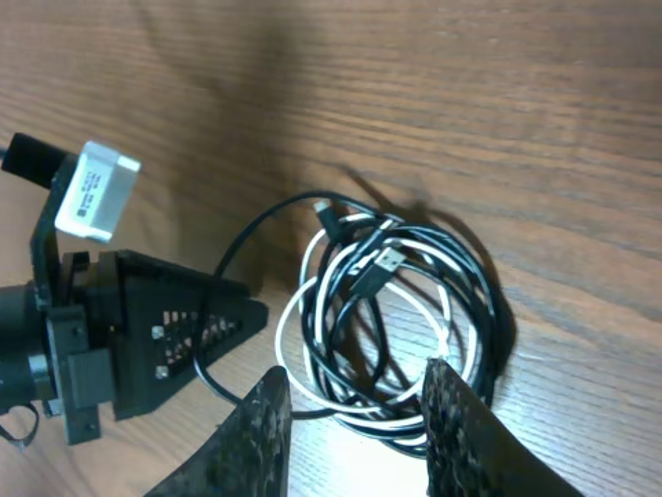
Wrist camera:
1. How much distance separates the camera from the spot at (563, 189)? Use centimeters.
Maybe 20.8 cm.
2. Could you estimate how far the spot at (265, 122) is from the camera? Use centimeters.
I'd say 29.3 cm.
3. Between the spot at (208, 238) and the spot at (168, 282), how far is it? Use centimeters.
About 9.0 cm.
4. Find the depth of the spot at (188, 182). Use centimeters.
32.7 cm from the camera.
